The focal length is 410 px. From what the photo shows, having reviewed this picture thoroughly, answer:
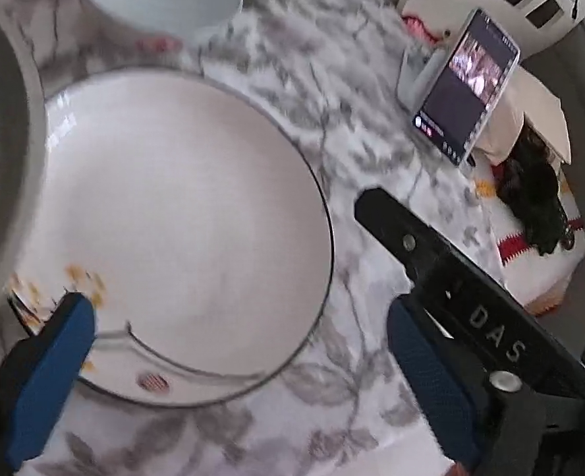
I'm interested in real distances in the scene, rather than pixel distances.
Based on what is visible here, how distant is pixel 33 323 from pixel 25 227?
4.7 centimetres

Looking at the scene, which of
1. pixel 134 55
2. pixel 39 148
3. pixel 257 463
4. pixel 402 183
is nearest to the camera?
pixel 39 148

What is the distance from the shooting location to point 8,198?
129mm

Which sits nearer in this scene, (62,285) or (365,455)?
(62,285)

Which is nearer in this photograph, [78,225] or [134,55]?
[78,225]

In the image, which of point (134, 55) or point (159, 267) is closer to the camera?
point (159, 267)

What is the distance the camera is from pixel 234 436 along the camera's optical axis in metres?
0.197

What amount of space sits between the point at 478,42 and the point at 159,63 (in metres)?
0.308

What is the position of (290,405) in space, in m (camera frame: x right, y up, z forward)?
(0.001, -0.097, 0.220)

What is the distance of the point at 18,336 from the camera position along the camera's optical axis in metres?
0.156

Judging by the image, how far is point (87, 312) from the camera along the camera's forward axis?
9.4 centimetres

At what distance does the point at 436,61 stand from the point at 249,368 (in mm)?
321

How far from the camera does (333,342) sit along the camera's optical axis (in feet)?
0.821

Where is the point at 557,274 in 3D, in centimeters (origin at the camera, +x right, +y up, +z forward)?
(40.4, -6.7, 52.0)

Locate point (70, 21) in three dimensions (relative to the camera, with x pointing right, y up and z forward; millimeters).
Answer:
(-149, 146, 216)

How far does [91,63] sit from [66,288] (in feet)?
0.476

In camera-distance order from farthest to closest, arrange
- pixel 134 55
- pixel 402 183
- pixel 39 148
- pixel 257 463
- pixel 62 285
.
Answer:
pixel 402 183
pixel 134 55
pixel 257 463
pixel 62 285
pixel 39 148

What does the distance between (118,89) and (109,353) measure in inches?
5.52

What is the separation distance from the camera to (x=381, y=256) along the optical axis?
29.4cm

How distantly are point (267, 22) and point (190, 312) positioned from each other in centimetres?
25.3

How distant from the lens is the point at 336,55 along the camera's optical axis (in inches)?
13.56

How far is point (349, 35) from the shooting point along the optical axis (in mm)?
375

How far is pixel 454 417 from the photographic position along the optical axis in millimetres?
78
